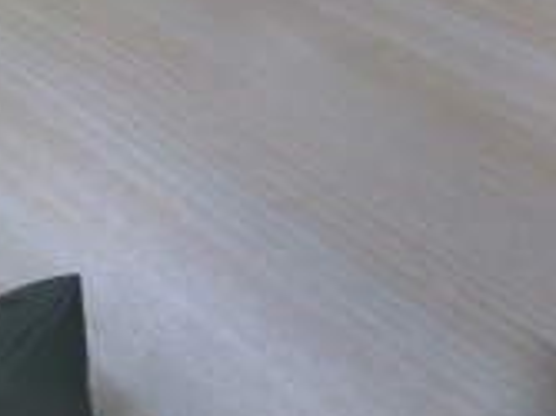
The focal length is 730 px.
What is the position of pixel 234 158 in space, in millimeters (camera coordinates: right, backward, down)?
(-8, -132, -9)

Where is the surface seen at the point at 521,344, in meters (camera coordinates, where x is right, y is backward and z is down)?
(0.038, -0.111, 0.021)

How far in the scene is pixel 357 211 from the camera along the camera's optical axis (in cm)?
12.6

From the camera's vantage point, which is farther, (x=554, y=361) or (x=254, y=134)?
(x=254, y=134)

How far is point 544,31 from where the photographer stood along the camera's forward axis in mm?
150

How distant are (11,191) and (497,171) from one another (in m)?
0.086

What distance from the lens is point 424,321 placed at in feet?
0.372

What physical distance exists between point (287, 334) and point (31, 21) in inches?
3.46

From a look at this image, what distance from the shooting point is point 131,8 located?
0.155m

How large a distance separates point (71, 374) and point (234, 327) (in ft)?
0.111

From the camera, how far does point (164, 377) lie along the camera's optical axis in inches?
4.27

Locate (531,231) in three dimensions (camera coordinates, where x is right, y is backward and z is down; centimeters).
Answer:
(4.3, -12.3, 0.4)

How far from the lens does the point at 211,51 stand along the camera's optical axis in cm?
14.7

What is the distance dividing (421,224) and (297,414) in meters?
0.040

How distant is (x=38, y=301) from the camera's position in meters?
0.082

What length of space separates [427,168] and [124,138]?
5.5cm

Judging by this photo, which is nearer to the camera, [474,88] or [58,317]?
[58,317]

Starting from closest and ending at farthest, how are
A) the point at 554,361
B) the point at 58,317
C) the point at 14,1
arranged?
the point at 58,317, the point at 554,361, the point at 14,1

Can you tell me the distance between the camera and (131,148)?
134mm

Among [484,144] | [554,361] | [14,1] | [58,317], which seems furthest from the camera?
[14,1]

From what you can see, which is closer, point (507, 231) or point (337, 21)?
point (507, 231)

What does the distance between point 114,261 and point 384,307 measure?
4.5 centimetres

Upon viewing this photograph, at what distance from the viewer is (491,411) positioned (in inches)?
4.14
